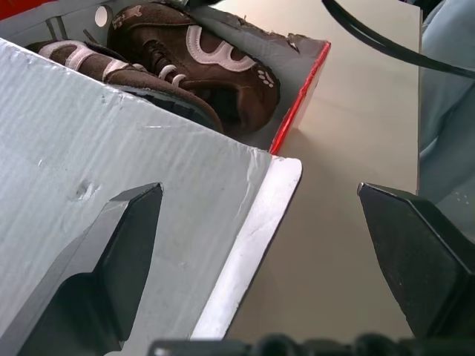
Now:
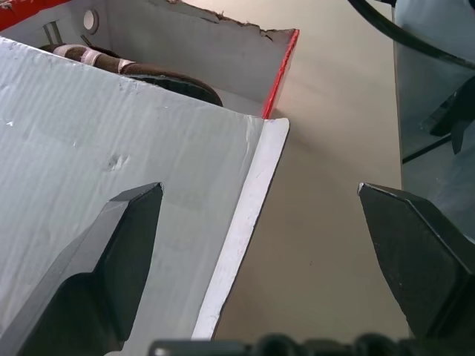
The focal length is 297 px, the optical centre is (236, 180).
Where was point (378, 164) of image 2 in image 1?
[396, 145]
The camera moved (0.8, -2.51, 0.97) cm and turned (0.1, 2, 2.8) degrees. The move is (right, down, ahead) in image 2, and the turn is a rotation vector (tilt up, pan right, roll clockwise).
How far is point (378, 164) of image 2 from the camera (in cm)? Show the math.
In image 1: (396, 145)
Lens distortion: small
Corrected for the turn = (396, 145) rotated by (-0.1, -2, -2.8) degrees = (381, 139)
Shift in y = 139 - 164 = -25 px
Pixels from centre = 139 - 180 = -41 px
Depth = (focal length · move down - pixels from centre · move ahead) / shift = (297 · (-2.51) - (-41) · 0.97) / (-25) = (-745.47 - (-39.77)) / (-25) = -705.7 / (-25) = 28.2 cm
